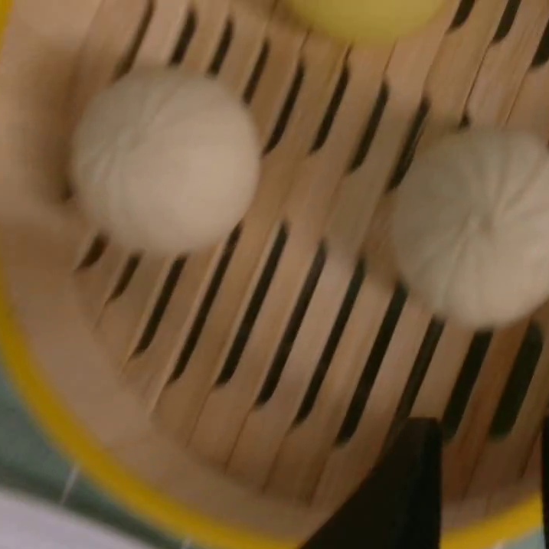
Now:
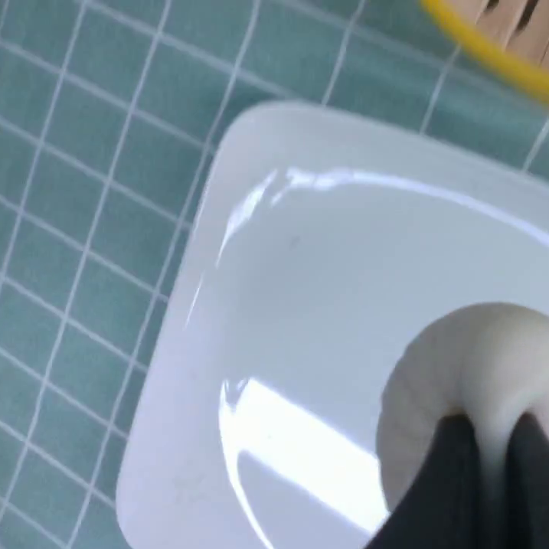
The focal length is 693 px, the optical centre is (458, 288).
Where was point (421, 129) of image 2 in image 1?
hidden
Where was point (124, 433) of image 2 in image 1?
out of view
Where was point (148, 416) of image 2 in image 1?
out of view
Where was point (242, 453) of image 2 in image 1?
out of view
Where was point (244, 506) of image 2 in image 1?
out of view
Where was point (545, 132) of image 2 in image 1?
hidden
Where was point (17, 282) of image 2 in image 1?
out of view
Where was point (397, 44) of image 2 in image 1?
hidden
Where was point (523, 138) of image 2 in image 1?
hidden
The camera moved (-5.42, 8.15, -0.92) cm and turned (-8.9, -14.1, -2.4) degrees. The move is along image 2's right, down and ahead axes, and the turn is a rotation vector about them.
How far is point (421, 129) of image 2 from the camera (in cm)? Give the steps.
Same point in image 1: hidden, so can't triangulate
Estimated depth ≈ 29.5 cm
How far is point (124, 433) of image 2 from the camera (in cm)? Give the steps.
Same point in image 1: out of view, so can't triangulate
Estimated depth ≈ 37.2 cm
